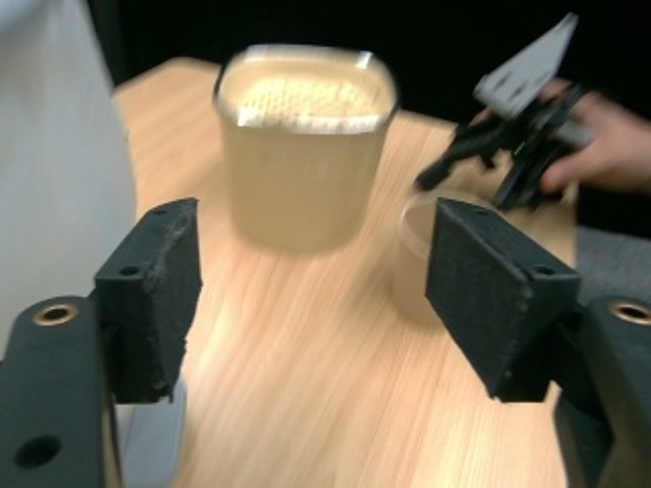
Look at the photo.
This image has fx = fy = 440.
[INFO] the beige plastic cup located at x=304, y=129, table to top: 13.1cm
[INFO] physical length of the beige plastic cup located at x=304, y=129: 19.5cm
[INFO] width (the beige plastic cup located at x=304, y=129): 12.1cm
